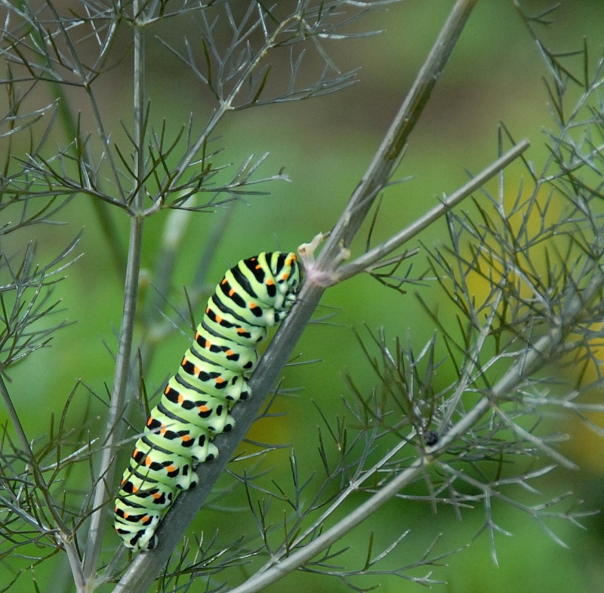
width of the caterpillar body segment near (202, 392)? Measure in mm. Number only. 9
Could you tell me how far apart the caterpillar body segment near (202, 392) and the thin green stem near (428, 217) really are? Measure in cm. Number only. 4.4
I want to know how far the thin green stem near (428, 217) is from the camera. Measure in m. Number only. 0.124
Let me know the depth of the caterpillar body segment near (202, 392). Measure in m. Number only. 0.151
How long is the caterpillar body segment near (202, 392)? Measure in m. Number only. 0.043
